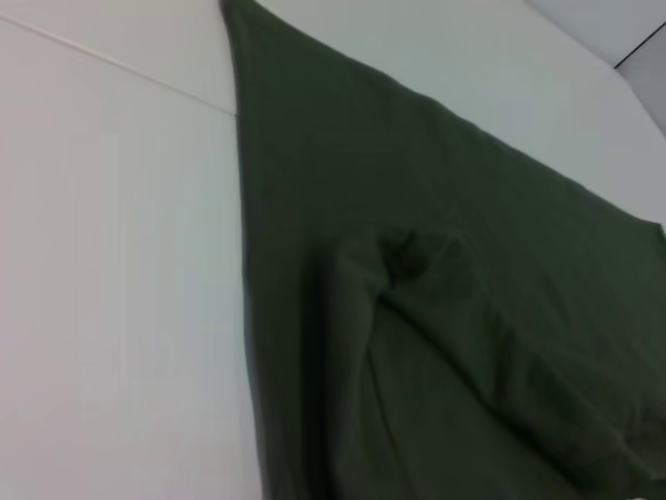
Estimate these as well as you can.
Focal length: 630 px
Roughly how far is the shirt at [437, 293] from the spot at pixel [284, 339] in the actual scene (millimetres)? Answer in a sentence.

The 3D distance between the shirt at [437, 293] and the spot at pixel [284, 339] comes to 118 mm.

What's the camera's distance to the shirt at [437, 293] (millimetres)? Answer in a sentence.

In this image, the depth of the shirt at [437, 293] is roughly 350 mm.

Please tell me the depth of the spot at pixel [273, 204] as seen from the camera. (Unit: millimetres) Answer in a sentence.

From the lens, the spot at pixel [273, 204] is about 314 mm away.

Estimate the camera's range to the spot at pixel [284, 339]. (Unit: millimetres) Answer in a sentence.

The image puts the spot at pixel [284, 339] at a depth of 263 mm.

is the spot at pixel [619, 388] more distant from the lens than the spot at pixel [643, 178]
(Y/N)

N.

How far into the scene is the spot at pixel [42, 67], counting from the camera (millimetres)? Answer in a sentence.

The distance between the lens and the spot at pixel [42, 67] is 277 mm.

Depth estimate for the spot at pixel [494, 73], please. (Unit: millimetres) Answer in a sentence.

As far as I can tell, the spot at pixel [494, 73] is 679 mm from the camera.

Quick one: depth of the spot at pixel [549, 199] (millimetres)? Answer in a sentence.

The spot at pixel [549, 199] appears at a camera distance of 549 mm.

